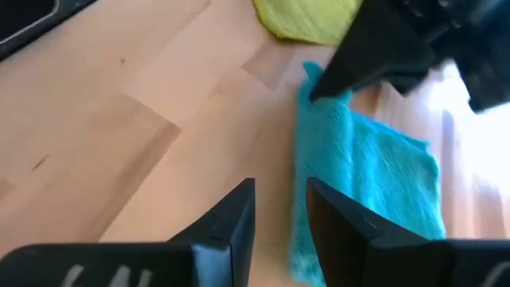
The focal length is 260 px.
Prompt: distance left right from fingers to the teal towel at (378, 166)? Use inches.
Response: 3.4 inches to the right

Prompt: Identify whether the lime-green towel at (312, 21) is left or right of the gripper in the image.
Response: right

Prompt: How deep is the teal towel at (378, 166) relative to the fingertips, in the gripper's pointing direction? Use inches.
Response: 3.5 inches

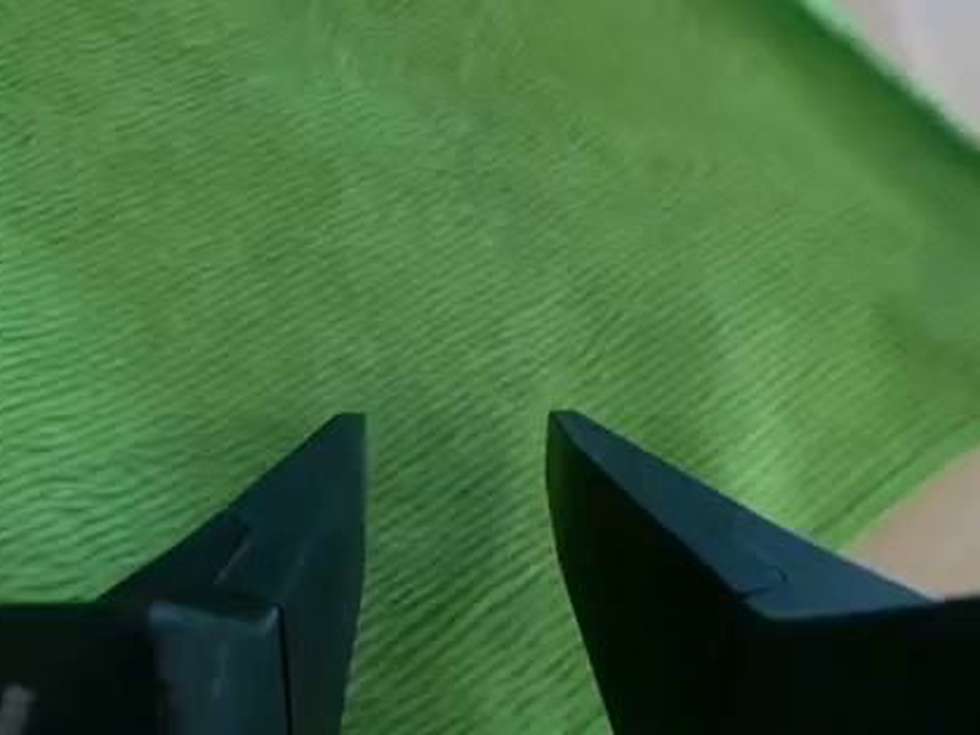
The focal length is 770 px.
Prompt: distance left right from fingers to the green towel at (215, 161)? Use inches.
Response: 1.6 inches to the left

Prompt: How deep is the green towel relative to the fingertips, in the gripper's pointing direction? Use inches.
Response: 1.4 inches

